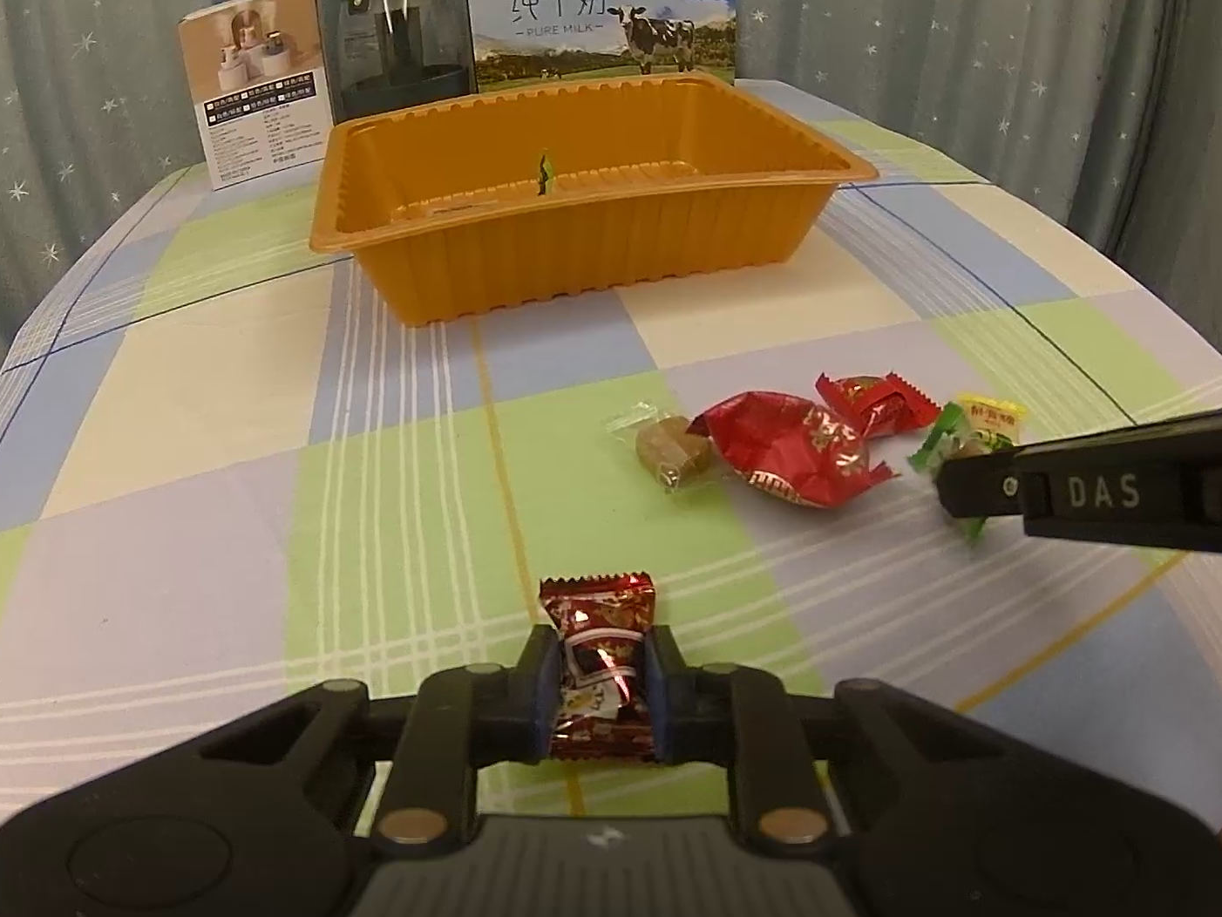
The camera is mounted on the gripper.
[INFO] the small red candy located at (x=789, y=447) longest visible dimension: 48mm
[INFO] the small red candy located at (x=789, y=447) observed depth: 193mm
